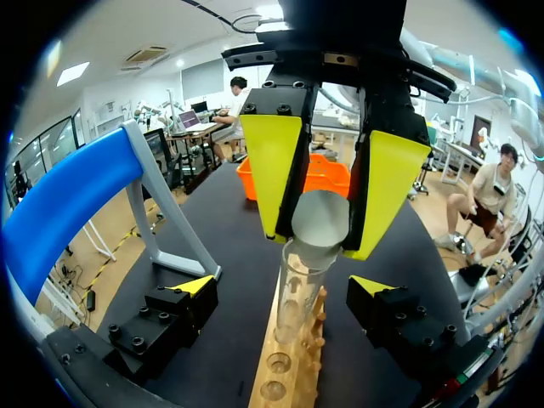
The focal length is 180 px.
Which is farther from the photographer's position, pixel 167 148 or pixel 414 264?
pixel 167 148

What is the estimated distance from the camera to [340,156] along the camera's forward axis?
2.542m

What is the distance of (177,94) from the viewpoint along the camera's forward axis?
14.196 ft

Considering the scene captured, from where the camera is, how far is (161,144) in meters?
1.066

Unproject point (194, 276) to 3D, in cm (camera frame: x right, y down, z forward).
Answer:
(-15.7, 11.7, 28.7)

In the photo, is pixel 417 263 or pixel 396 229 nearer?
pixel 417 263

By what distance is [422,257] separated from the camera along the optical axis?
0.300 meters

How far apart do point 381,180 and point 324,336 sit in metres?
0.231

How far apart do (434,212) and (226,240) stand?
2.443 m

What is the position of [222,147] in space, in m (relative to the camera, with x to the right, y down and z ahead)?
(-0.989, -1.100, 2.806)

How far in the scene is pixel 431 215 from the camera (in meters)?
1.626

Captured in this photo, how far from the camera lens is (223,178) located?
59.2 centimetres

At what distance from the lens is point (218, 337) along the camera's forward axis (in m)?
0.201

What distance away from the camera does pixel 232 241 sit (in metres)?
0.360

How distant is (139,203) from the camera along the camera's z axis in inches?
8.60

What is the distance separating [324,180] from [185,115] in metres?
2.138

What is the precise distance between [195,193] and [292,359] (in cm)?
50.9

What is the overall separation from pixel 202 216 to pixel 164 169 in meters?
1.143

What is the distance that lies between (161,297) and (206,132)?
1.974 meters

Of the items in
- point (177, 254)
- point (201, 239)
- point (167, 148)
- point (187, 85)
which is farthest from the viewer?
point (187, 85)

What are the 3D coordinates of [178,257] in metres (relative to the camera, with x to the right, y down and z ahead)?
(-0.199, 0.087, 0.302)

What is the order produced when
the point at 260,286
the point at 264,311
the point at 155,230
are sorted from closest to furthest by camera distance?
the point at 264,311
the point at 260,286
the point at 155,230
